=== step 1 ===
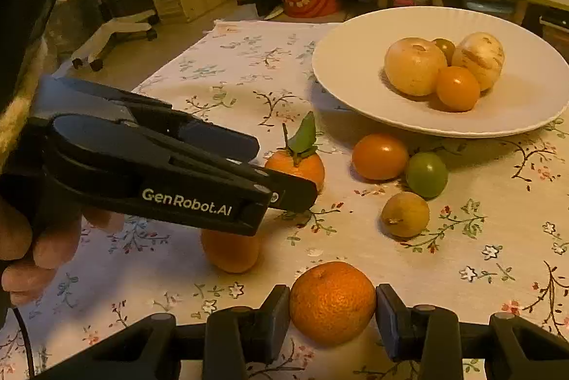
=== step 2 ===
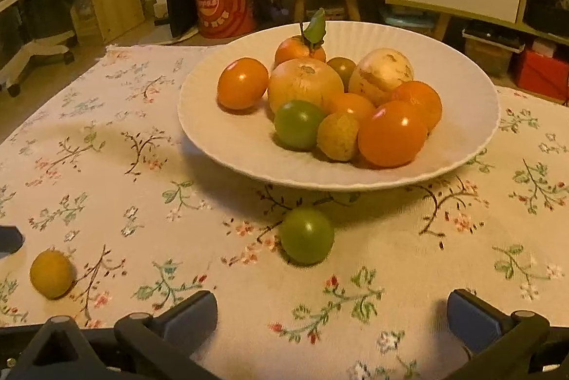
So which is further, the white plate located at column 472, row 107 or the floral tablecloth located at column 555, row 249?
The white plate.
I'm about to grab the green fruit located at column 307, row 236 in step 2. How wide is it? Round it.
Approximately 3 cm.
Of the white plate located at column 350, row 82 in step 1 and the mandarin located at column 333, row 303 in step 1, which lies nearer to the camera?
The mandarin.
